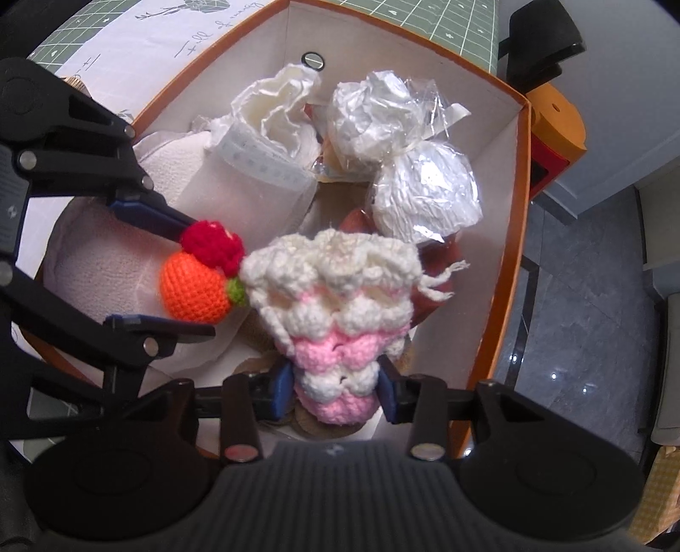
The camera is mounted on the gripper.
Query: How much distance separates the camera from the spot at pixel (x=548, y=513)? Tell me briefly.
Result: I'd say 33 mm.
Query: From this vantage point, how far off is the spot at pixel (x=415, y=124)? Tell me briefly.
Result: Somewhere near 152 mm.
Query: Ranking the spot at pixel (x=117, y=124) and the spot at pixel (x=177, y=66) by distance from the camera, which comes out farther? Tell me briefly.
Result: The farther one is the spot at pixel (x=177, y=66).
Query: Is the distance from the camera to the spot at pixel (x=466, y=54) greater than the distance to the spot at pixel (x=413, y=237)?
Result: yes
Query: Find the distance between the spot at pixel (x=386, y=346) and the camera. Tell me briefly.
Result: Estimated at 135 mm.
